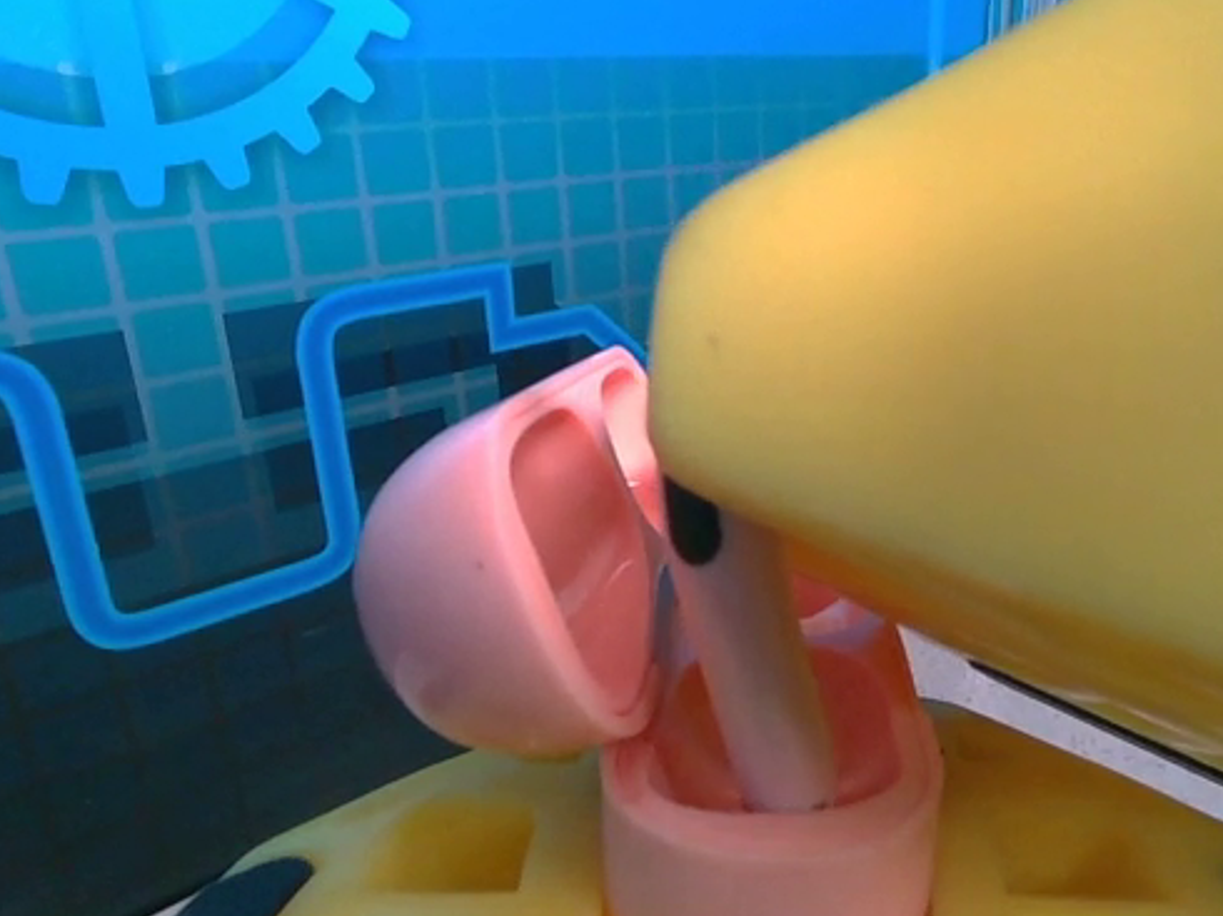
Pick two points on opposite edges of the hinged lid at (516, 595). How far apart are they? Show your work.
Actual size ≈ 2.3 cm
Opposite edges: (489, 409), (540, 754)
Size in the image = √((540 − 489)² + (754 − 409)²) = 349 px
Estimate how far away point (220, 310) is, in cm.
44.8
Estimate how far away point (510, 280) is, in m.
0.54
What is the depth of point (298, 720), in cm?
51.4
